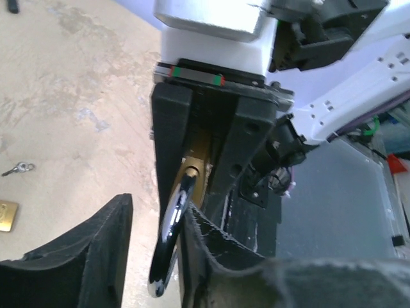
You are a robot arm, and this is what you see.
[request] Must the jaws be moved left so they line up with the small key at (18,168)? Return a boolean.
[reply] true
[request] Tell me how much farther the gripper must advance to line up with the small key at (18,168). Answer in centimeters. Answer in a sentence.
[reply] Moving straight along its axis, the tool tip reaches the level of the small key at (18,168) after 16.4 centimeters.
